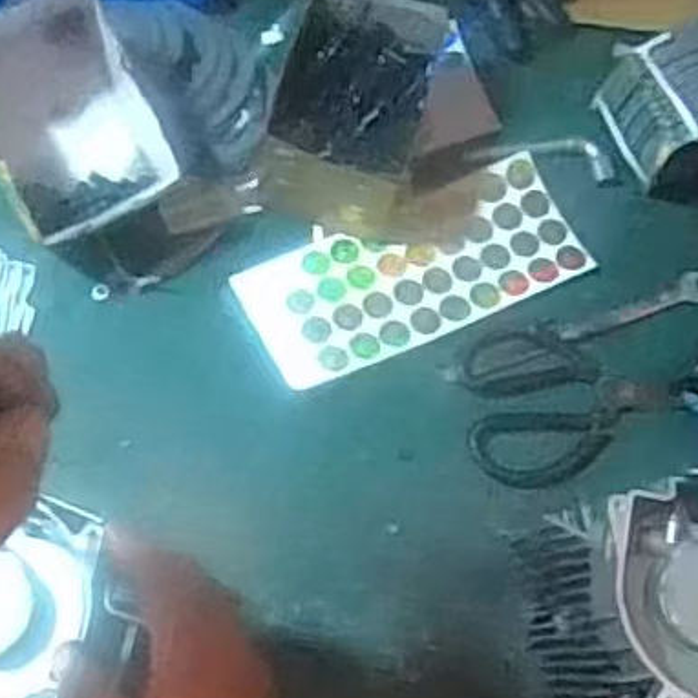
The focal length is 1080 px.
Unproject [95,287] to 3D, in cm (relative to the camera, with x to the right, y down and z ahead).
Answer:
(-17.9, -4.3, 75.4)

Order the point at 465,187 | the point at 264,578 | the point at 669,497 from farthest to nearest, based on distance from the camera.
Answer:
the point at 465,187 → the point at 264,578 → the point at 669,497

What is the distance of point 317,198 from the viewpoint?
738 millimetres

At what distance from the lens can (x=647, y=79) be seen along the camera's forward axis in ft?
2.412

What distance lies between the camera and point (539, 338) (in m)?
0.773

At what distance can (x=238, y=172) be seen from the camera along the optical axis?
0.776 m

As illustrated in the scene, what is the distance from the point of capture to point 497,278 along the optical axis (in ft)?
2.577

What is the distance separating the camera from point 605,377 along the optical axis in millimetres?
768

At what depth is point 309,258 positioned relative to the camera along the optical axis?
2.544 feet

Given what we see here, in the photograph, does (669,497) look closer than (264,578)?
Yes

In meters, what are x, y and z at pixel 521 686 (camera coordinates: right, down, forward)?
(0.113, 0.221, 0.711)

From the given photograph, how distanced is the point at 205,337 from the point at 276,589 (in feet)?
0.589

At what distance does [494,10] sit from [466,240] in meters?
0.187

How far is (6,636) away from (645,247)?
53.4 centimetres

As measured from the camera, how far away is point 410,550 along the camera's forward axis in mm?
735

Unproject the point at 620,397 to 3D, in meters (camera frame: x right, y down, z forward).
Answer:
(0.187, 0.034, 0.762)

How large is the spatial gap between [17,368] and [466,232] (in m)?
0.534

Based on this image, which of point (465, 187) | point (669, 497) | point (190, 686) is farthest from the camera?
point (465, 187)

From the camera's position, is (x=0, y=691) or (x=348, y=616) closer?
(x=0, y=691)

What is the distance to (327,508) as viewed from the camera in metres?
0.729

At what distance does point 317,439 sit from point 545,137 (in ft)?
0.943
